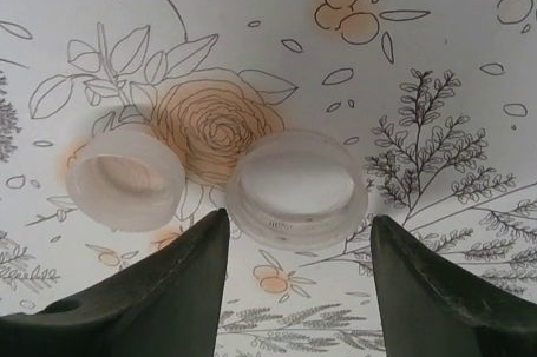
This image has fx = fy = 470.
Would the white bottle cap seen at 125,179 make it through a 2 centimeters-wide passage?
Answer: no
